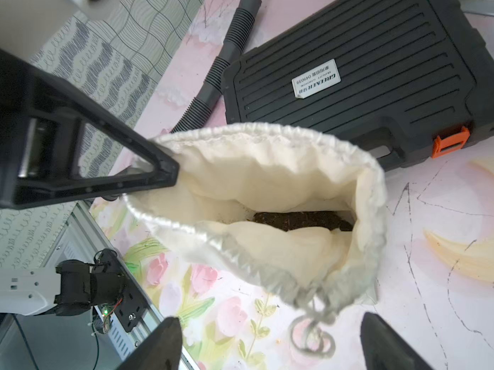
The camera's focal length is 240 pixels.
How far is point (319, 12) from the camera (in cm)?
39.2
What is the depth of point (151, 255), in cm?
53.6
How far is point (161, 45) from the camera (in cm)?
68.2
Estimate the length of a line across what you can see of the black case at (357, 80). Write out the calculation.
Actual size ≈ 27.4 cm
Endpoints: (317, 12), (407, 166)
Size in pixels = √((407 − 317)² + (166 − 12)²) = 178 px
